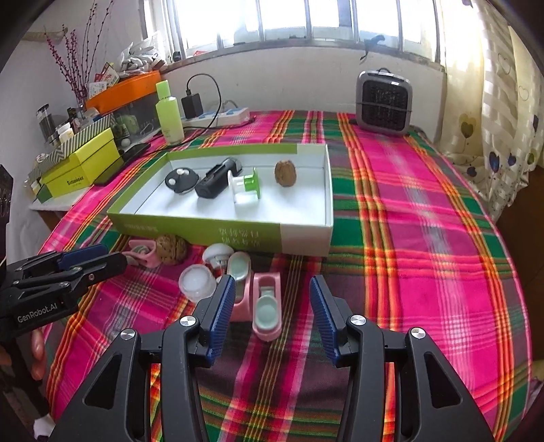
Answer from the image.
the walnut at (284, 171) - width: 23 mm
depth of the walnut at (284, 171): 222 mm
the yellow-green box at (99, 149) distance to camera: 369 mm
